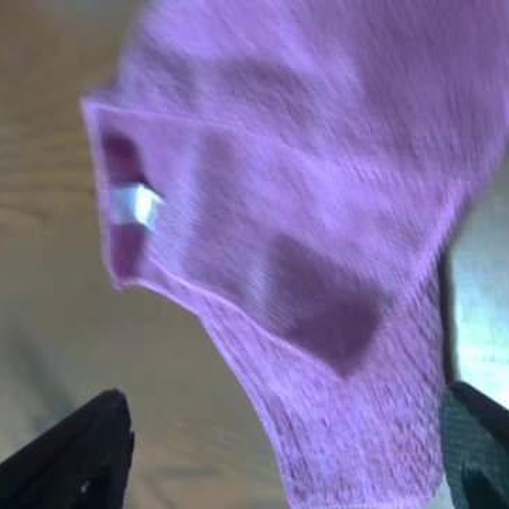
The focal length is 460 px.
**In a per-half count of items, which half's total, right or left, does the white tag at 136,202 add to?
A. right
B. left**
B.

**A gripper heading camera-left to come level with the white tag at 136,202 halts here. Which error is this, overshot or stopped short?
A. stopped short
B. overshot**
A.

